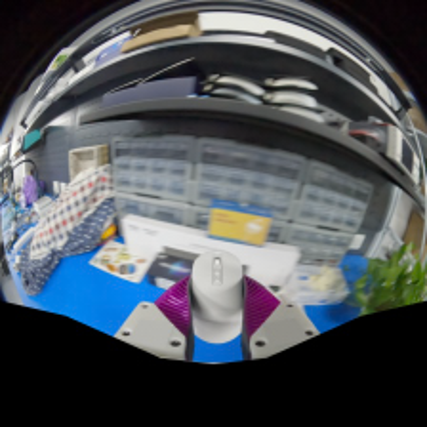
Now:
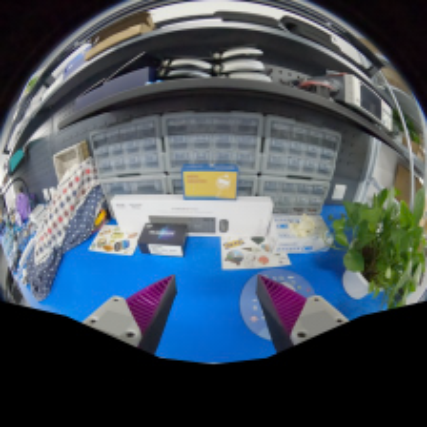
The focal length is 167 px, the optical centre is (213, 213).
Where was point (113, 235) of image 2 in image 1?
[119, 255]
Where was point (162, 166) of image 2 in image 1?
[188, 195]
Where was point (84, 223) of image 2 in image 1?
[90, 235]
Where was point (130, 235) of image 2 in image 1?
[138, 260]
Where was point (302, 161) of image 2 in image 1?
[333, 211]
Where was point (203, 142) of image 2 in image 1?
[238, 177]
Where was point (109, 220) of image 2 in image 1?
[118, 237]
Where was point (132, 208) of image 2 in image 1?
[146, 234]
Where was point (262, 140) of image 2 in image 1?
[300, 185]
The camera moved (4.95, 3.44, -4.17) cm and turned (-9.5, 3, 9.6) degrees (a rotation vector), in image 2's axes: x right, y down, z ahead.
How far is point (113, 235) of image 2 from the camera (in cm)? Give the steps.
In image 1: (119, 255)
Lens distortion: too large to triangulate
Depth by eye ≈ 54.7 cm
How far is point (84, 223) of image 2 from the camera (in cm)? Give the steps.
In image 1: (90, 235)
Lens distortion: too large to triangulate
Depth by eye ≈ 48.8 cm
